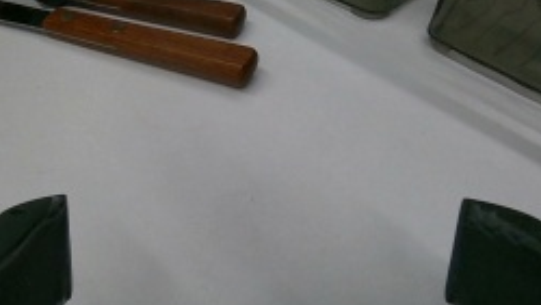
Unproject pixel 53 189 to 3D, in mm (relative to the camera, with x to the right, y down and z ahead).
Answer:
(-72, 12, 148)

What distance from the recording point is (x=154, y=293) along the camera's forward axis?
0.414 feet

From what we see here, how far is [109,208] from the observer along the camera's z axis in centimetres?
14.5

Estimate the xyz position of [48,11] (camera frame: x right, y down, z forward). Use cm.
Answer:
(-10.3, -6.6, 21.2)

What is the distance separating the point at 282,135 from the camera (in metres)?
0.172

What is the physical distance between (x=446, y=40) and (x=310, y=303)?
0.132m

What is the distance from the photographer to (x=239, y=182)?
15.6 cm

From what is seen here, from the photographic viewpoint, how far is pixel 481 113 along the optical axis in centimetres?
18.7

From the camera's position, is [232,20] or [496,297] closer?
[496,297]

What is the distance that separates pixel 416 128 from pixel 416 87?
0.077ft

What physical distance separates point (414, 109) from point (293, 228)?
0.241 ft

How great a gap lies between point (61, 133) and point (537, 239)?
14.9 cm

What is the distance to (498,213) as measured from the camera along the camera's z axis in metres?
0.089

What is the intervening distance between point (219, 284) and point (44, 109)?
0.102m

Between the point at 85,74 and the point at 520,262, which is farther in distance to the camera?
the point at 85,74

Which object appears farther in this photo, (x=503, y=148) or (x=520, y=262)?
(x=503, y=148)

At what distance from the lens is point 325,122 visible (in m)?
0.178

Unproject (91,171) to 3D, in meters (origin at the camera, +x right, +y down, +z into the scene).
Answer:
(-0.061, 0.007, 0.155)

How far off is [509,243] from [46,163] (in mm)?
139

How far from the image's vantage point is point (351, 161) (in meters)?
0.166

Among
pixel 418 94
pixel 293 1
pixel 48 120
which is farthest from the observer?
pixel 293 1

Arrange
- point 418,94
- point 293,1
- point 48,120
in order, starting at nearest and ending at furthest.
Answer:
point 48,120 < point 418,94 < point 293,1

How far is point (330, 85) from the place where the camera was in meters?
0.193
